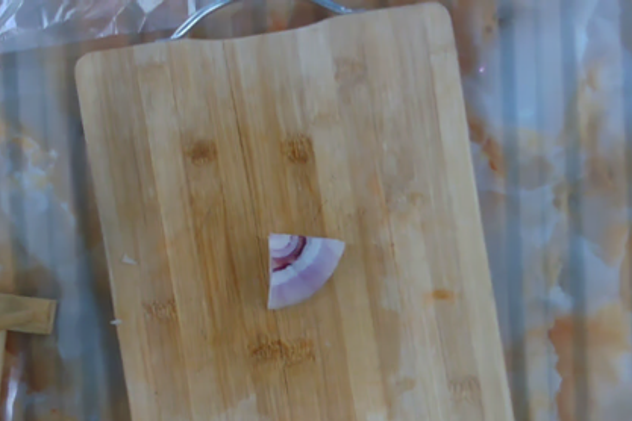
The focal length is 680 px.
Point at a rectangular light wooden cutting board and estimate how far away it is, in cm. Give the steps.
Position in the image: (285, 130)
Edges: (114, 299), (482, 241)
Span in the image = sqrt((482 - 114)^2 + (299 - 241)^2) = 373 px
True span ≈ 23.5 cm
Depth = focal length * true span / span in the image = 680 * 23.5 / 373 = 42.8 cm
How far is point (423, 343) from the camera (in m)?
0.43
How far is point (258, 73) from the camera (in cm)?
42.7
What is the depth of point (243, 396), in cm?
43.0
